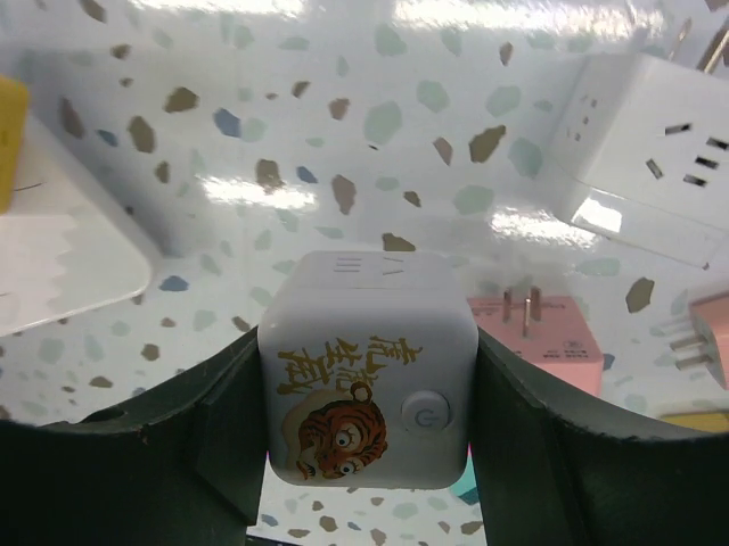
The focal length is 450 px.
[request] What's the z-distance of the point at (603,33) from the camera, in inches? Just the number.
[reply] 7.3
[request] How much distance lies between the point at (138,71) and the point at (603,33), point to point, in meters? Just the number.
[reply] 0.216
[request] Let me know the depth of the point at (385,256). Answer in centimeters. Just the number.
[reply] 14.9
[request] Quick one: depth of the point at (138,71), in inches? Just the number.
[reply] 8.7
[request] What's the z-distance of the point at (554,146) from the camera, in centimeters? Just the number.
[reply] 20.4
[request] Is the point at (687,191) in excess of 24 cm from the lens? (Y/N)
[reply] N.
